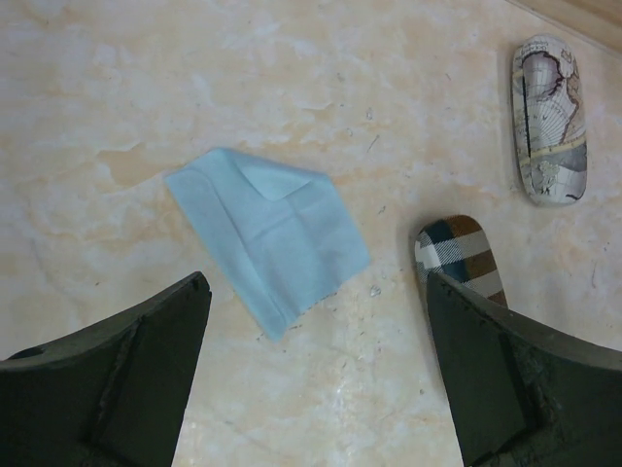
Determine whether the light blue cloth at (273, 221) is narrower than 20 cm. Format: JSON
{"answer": true}

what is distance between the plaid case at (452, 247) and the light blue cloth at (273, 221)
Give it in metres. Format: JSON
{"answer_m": 0.135}

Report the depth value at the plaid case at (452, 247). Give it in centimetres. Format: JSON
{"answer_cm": 28.2}

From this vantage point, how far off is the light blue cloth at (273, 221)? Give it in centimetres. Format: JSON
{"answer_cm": 28.3}

